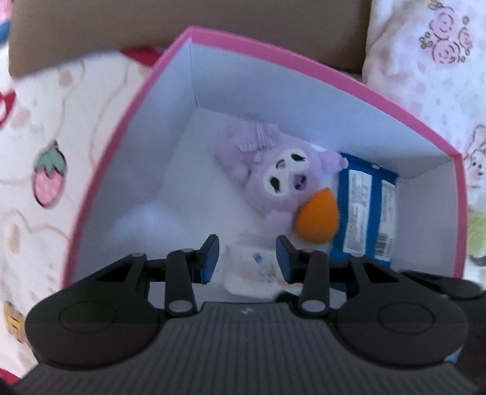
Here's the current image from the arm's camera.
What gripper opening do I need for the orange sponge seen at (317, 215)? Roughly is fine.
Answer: around 2 inches
